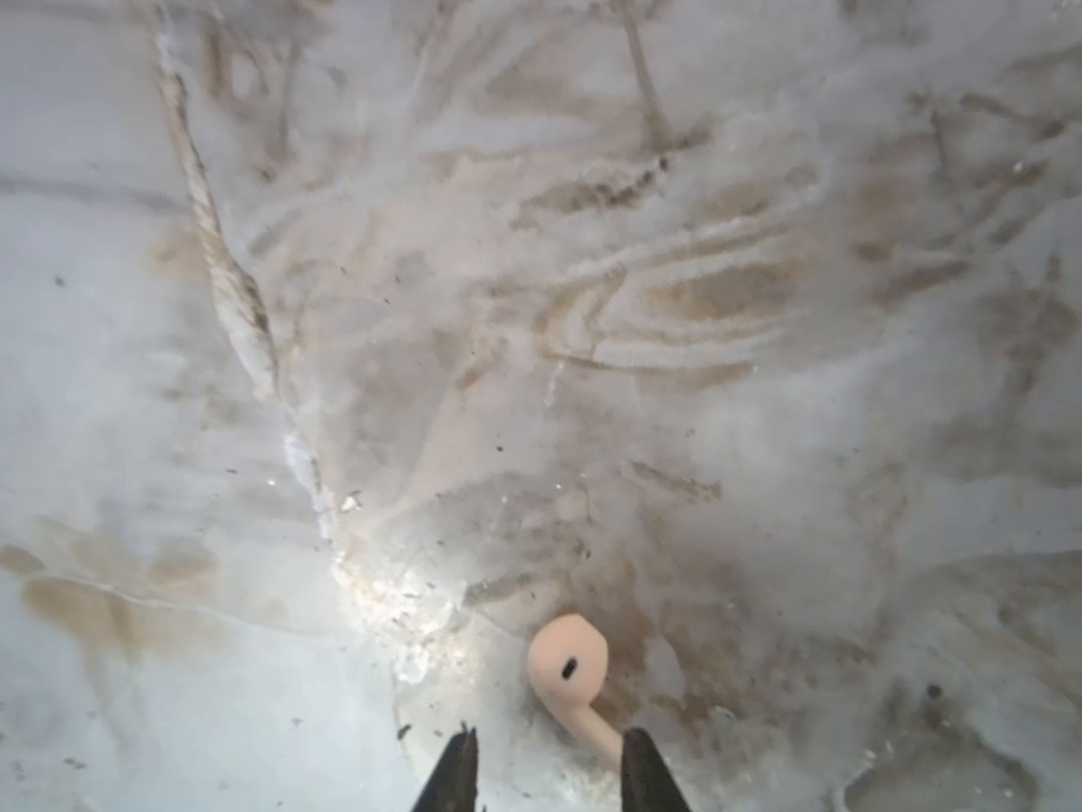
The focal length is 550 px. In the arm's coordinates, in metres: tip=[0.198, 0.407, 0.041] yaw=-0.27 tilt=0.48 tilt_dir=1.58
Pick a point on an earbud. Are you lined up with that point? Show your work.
Earbud: at (569, 653)
Going straight down, the gripper lands at: (556, 711)
Error right in the image ≈ 0.003 m
Error up in the image ≈ 0.012 m
Image right, in the arm's axes = (cos(yaw), sin(yaw)) = (cos(-0.27), sin(-0.27)) = (0.964, -0.267)
Image up, in the arm's axes = (-sin(yaw), cos(yaw)) = (0.267, 0.964)
Move = error right × image right + error up × image up = 0.003 × (0.964, -0.267) + 0.012 × (0.267, 0.964) = (0.006, 0.011) m
New position = tip + move = (0.198, 0.407) + (0.006, 0.011) = (0.204, 0.418) m
Length of the move = √(0.006² + 0.011²) = 0.013 m
Lined up (within 0.02 m)? 0.013 < 0.02, so yes
